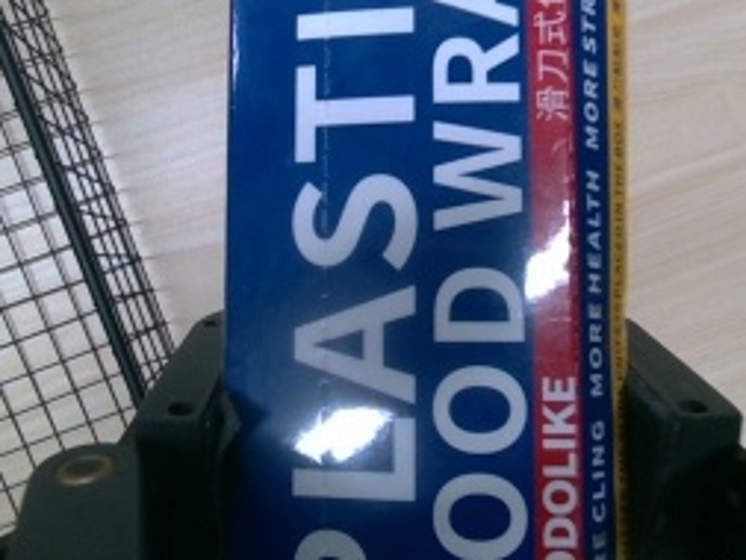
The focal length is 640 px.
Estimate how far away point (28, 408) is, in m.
0.24
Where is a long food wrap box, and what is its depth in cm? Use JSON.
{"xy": [429, 260], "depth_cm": 6.8}
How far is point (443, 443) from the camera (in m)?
0.07
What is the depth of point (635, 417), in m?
0.07
